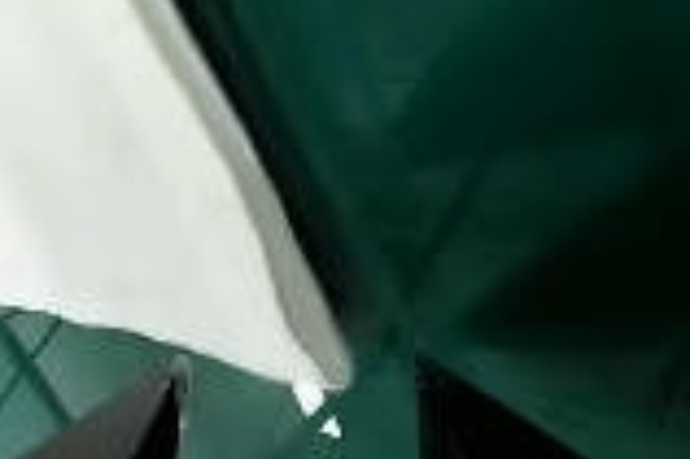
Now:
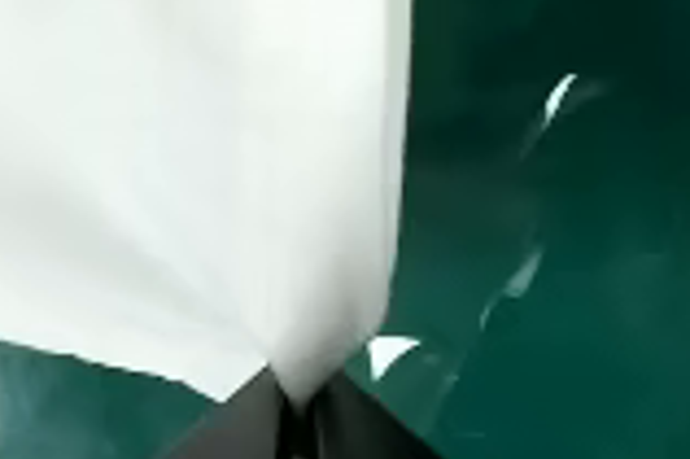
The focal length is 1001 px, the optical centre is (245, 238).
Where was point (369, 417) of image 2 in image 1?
on the gripper
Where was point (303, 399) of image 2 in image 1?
on the gripper
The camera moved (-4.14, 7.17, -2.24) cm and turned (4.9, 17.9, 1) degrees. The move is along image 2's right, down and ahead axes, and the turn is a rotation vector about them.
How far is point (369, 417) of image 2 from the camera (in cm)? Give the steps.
Same point in image 1: it moves with the camera, so can't triangulate
Estimated depth: about 14.1 cm
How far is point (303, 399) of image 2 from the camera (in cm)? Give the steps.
Same point in image 1: it moves with the camera, so can't triangulate
Estimated depth: about 15.1 cm
